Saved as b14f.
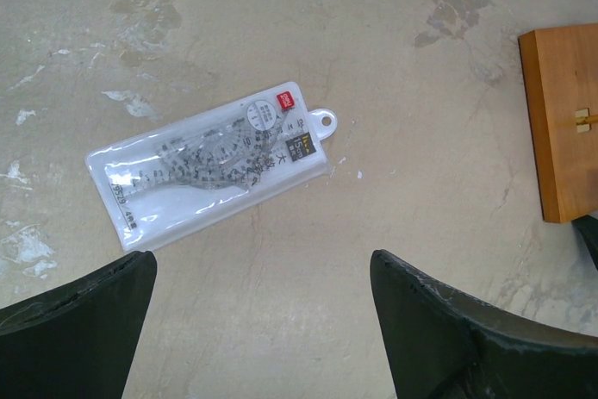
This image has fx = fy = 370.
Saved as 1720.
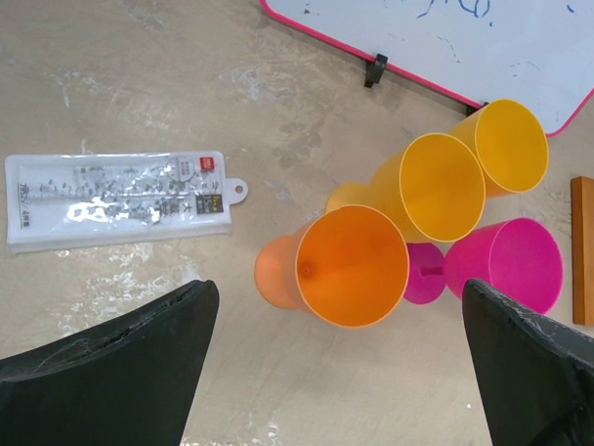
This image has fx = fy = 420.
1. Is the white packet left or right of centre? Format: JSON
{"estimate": "left"}
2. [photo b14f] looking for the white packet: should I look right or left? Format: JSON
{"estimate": "left"}
